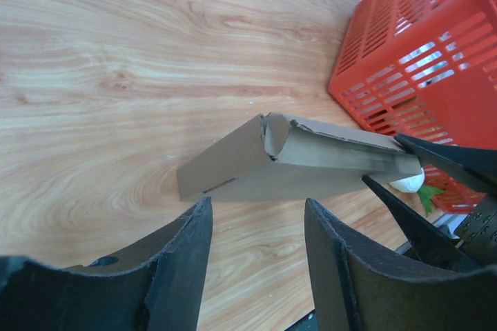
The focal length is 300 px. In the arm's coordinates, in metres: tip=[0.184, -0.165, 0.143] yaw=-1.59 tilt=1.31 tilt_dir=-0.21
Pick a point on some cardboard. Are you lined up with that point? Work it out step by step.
Cardboard: pixel (290, 158)
Where the gripper would land if lowered vertically: (163, 233)
Error right in the image ≈ 0.023 m
Error up in the image ≈ 0.030 m
Image right, in the arm's axes = (cos(yaw), sin(yaw)) = (cos(-1.59), sin(-1.59)) = (-0.019, -1.000)
Image up, in the arm's axes = (-sin(yaw), cos(yaw)) = (1.000, -0.019)
Move = error right × image right + error up × image up = 0.023 × (-0.019, -1.000) + 0.030 × (1.000, -0.019) = (0.030, -0.024) m
Target = tip + move = (0.184, -0.165) + (0.030, -0.024) = (0.214, -0.189) m
Distance to move = √(0.030² + (-0.024)²) = 0.038 m
Lined up (within 0.02 m)? 0.038 ≥ 0.02, so no
